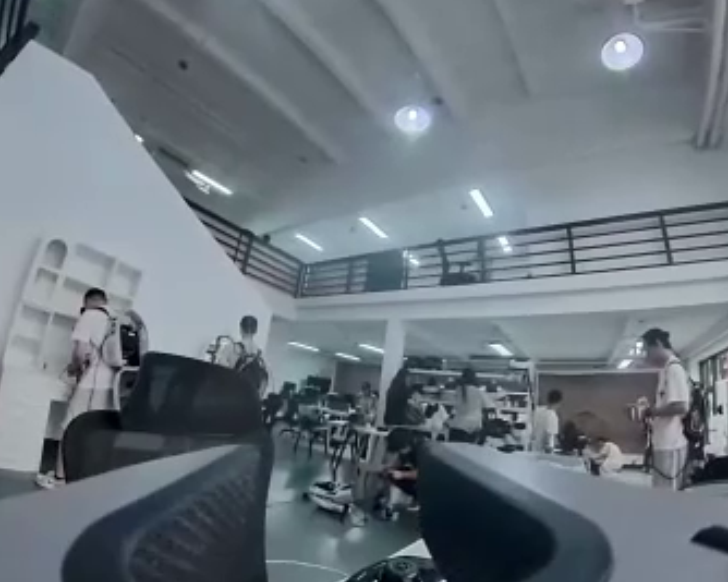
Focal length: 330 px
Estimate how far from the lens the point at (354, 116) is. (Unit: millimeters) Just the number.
5725

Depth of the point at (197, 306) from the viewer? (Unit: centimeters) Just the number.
342.7

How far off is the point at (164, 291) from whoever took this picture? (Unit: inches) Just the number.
121.4

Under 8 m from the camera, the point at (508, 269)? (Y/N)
Y

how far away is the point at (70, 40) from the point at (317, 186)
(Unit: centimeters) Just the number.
562.5

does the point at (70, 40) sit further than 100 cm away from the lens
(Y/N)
Y

